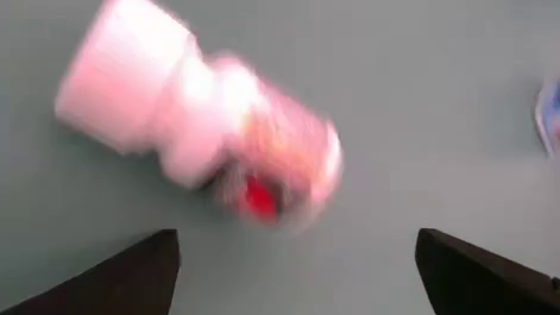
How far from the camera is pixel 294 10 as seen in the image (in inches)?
6.11

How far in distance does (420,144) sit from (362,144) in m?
0.042

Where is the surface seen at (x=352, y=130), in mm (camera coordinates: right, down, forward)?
(31, -11, 167)

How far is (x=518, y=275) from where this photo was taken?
7.7 cm

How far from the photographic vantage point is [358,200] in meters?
0.165

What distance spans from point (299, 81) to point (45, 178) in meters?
0.095

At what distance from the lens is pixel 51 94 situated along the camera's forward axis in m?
0.100

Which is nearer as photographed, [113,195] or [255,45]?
[113,195]

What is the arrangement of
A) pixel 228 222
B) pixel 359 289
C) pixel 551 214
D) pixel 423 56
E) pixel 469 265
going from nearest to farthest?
pixel 469 265 < pixel 228 222 < pixel 359 289 < pixel 423 56 < pixel 551 214

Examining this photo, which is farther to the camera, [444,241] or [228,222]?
[228,222]

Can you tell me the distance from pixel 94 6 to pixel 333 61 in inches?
3.69

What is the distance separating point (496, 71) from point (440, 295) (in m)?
0.202

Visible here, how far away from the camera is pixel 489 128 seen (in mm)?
236

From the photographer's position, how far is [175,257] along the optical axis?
0.334 ft

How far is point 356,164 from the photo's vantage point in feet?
0.545

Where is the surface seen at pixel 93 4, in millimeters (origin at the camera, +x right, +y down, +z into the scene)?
(-54, -44, 109)

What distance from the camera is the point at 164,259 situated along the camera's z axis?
0.092 meters

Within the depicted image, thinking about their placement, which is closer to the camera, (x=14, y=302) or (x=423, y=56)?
(x=14, y=302)

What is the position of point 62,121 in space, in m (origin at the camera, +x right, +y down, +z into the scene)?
(-0.059, -0.010, 0.101)

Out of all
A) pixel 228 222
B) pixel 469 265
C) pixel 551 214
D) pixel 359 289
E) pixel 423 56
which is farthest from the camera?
pixel 551 214

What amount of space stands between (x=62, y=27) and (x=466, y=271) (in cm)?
11.9

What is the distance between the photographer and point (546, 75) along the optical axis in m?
0.294

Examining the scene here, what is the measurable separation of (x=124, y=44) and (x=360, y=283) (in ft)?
0.420
